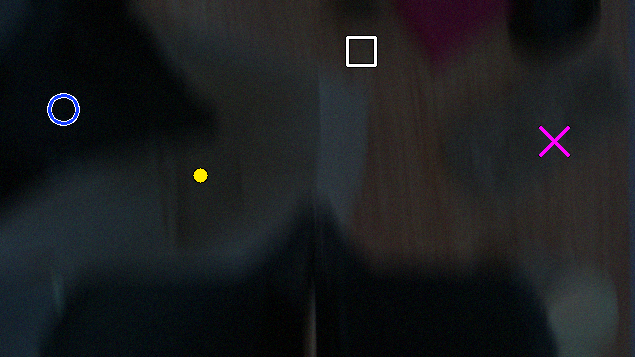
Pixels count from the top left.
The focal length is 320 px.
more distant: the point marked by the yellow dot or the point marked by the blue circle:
the point marked by the yellow dot
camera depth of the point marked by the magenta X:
0.392 m
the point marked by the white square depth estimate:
0.435 m
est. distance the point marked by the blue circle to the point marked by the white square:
0.392 m
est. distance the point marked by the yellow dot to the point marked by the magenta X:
0.423 m
